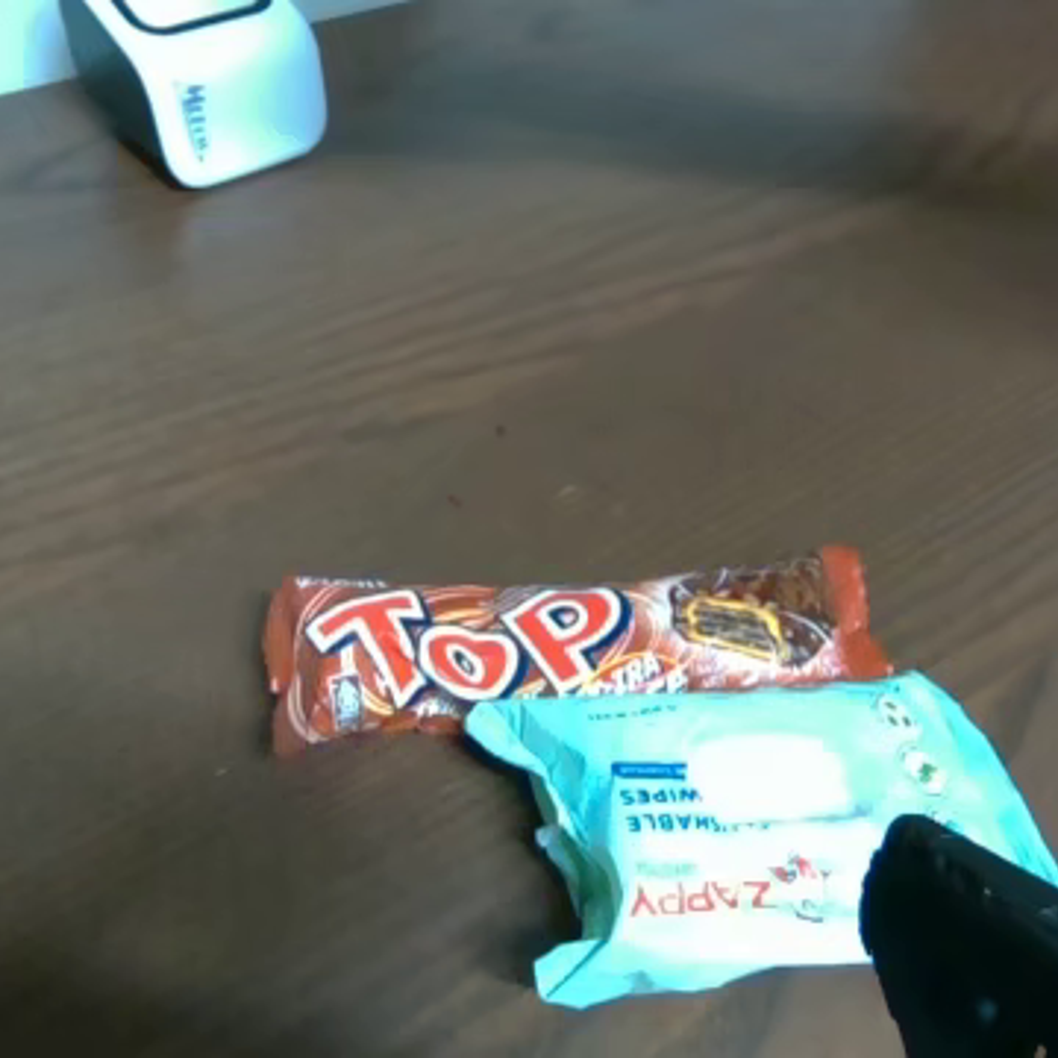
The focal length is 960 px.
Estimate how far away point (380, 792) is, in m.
0.247
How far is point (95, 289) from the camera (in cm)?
39.2
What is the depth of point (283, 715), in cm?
25.7
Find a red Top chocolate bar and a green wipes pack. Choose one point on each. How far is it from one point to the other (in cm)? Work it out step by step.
Red Top chocolate bar: at (383, 656), depth ≈ 25.7 cm
Green wipes pack: at (724, 797), depth ≈ 21.0 cm
Difference across the image ≈ 8.0 cm
Depth difference = 25.7 - 21.0 = 4.7 cm
Straight-line distance = √(difference across the image² + depth difference²) = √(8.0² + 4.7²) = 9.3 cm
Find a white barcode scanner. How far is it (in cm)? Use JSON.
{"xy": [201, 69], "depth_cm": 41.2}
